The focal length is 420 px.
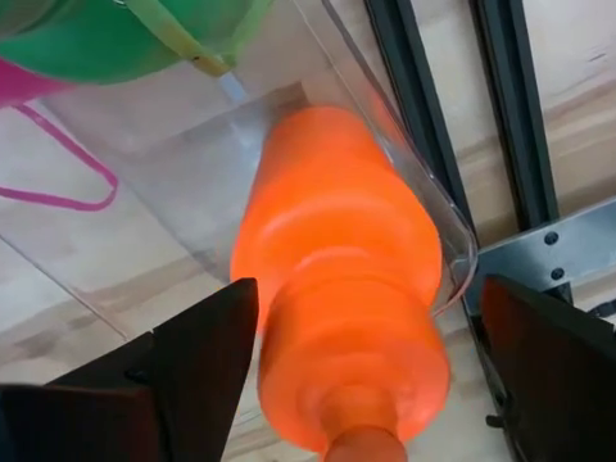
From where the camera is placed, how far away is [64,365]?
0.332 m

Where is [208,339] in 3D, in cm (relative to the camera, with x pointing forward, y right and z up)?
(7.7, -1.8, -1.9)

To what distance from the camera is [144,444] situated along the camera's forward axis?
57 millimetres

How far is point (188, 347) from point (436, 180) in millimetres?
219

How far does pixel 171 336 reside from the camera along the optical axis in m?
0.074

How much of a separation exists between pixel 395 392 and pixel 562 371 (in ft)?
0.114

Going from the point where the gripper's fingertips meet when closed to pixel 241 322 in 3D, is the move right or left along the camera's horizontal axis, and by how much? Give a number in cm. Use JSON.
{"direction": "left", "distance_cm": 3.4}

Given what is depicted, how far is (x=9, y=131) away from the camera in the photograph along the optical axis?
10.00 inches

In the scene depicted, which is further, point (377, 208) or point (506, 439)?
point (506, 439)

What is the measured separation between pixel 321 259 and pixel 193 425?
0.186ft

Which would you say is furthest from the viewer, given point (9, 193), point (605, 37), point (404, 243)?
point (9, 193)

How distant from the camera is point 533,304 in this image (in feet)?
0.271

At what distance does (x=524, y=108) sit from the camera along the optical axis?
23.8 cm

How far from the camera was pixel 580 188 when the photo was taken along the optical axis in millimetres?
272

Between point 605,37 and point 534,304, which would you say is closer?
point 534,304

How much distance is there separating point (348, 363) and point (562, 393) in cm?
4.2

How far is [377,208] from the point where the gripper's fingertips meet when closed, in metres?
0.029

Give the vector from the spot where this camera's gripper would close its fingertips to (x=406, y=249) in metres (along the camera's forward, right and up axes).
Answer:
(0.019, 0.011, 0.013)

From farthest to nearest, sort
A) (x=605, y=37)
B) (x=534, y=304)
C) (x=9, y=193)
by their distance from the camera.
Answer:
(x=9, y=193) → (x=605, y=37) → (x=534, y=304)

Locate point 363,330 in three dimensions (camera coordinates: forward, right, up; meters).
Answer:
(0.091, 0.012, -0.022)

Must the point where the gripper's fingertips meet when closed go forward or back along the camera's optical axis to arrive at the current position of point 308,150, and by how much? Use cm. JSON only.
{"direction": "forward", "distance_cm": 4.7}

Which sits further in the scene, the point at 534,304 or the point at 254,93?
the point at 254,93

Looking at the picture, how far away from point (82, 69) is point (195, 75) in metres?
0.137

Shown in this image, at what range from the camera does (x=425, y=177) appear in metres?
0.261

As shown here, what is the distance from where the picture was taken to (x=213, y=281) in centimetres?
30.1

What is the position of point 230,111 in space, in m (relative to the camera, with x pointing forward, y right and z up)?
(0.249, -0.045, 0.070)
